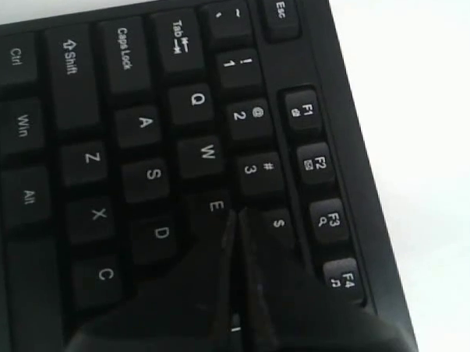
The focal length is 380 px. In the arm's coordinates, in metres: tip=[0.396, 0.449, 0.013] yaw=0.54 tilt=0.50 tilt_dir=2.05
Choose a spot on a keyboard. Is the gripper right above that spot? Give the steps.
Keyboard: pixel (143, 120)
Going straight down, the gripper lands at: (236, 255)
Offset right in the image ≈ -0.032 m
Offset up in the image ≈ 0.044 m
Image right, in the arm's axes = (cos(yaw), sin(yaw)) = (cos(0.54), sin(0.54)) = (0.858, 0.514)
Image up, in the arm's axes = (-sin(yaw), cos(yaw)) = (-0.514, 0.858)
Move = offset right × image right + offset up × image up = -0.032 × (0.858, 0.514) + 0.044 × (-0.514, 0.858) = (-0.050, 0.021) m
Goal = tip + move = (0.396, 0.449) + (-0.050, 0.021) = (0.346, 0.470) m
Length of the move = √((-0.050)² + 0.021²) = 0.054 m
Lined up (within 0.02 m)? 0.054 ≥ 0.02, so no
